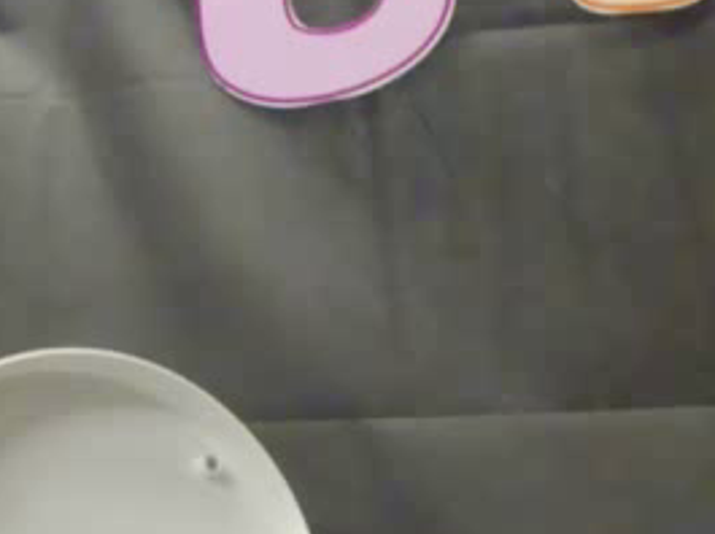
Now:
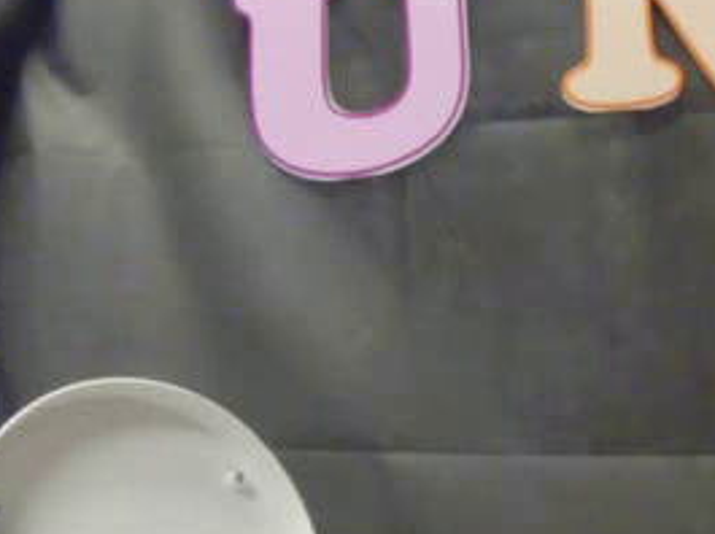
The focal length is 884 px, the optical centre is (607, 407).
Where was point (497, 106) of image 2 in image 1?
[491, 13]
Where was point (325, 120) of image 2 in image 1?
[287, 38]
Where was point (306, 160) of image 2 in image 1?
[266, 86]
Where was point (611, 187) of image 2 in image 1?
[626, 101]
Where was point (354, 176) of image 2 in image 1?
[324, 101]
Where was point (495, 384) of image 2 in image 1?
[499, 332]
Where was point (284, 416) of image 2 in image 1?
[252, 383]
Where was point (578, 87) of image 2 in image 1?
out of view
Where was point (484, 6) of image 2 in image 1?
out of view
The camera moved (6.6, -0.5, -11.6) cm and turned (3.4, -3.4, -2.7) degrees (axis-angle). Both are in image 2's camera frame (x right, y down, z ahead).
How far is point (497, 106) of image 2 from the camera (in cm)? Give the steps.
In image 1: (491, 13)
Lens distortion: too large to triangulate
Estimated depth ~ 82.5 cm
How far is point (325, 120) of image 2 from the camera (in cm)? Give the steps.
In image 1: (287, 38)
Lens distortion: too large to triangulate
Estimated depth ~ 86.2 cm
